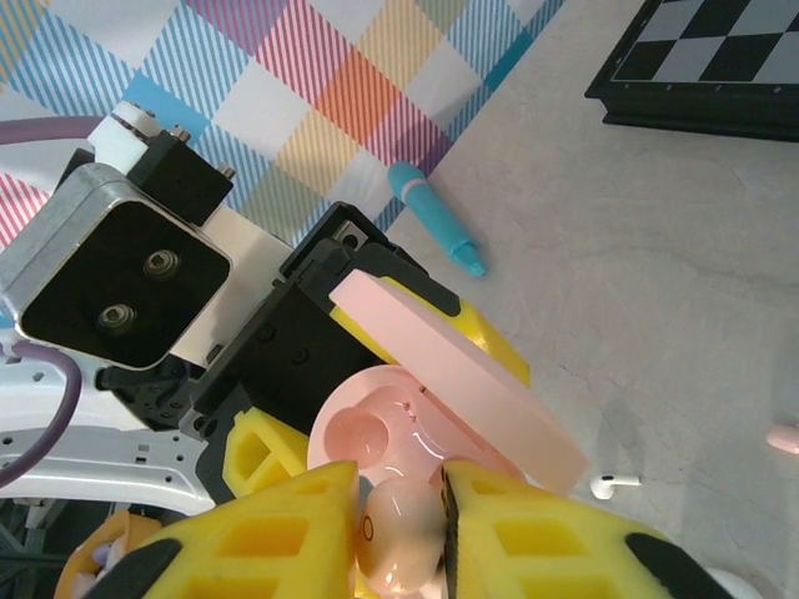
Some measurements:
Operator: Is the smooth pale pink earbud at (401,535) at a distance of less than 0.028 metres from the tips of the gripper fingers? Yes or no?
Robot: Yes
